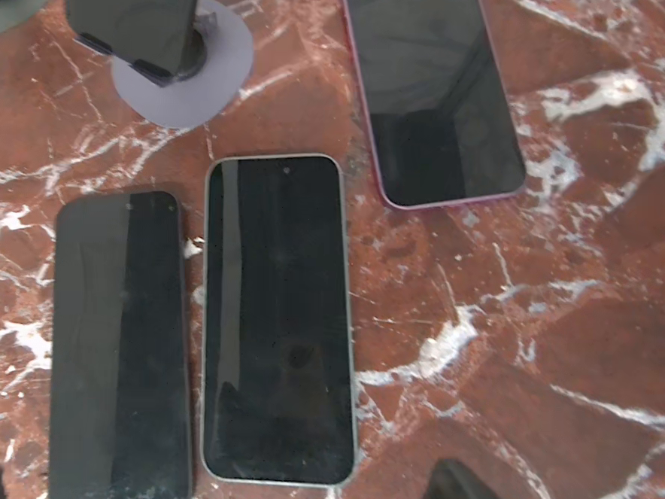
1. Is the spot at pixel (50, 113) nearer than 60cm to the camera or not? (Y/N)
Y
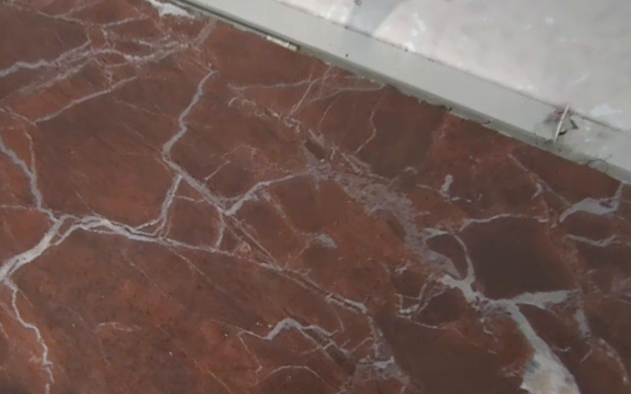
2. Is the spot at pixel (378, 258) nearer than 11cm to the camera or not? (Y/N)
N
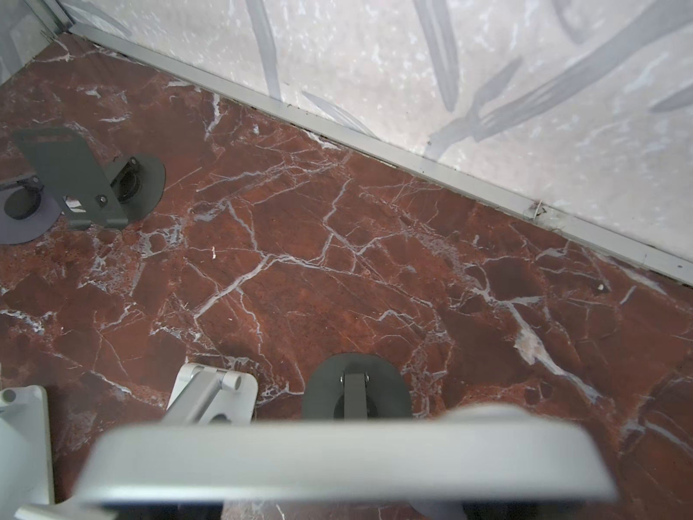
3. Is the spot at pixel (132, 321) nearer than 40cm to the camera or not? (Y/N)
Y
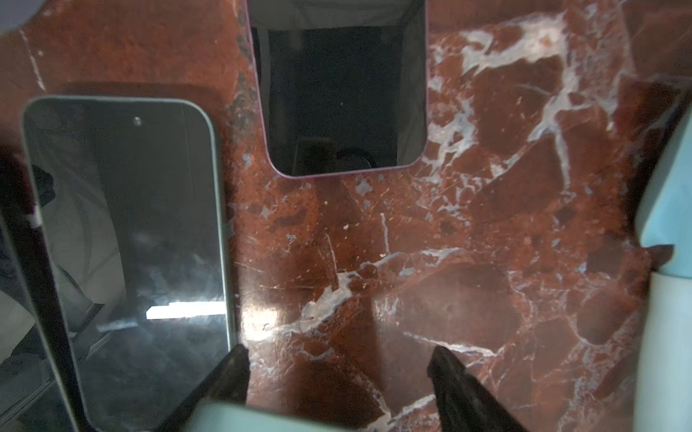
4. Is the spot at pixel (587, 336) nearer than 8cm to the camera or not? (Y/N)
N
